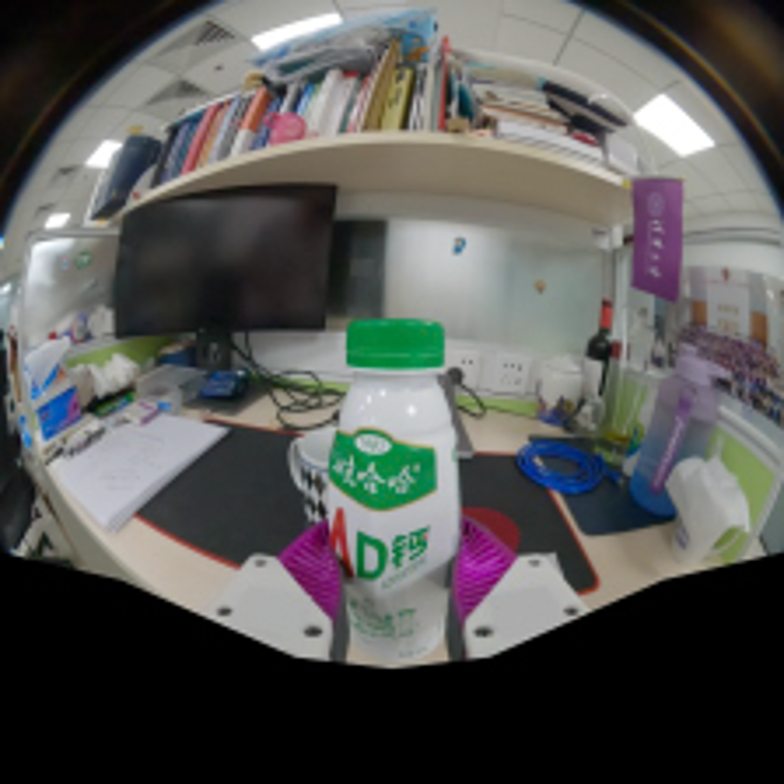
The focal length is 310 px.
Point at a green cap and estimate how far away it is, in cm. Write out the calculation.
Pixel: (397, 344)
Opposite edges: (395, 320), (395, 369)
Size in pixels = 369 - 320 = 49 px
Physical size ≈ 1.6 cm
Depth = focal length * physical size / size in pixels = 310 * 1.6 / 49 = 10.1 cm
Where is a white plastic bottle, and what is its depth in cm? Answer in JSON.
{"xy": [393, 491], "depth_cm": 9.4}
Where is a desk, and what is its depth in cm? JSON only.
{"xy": [211, 561], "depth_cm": 21.4}
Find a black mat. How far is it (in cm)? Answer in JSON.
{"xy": [239, 502], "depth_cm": 31.0}
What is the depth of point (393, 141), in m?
0.346
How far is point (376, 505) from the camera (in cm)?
9.4
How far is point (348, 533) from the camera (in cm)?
10.0
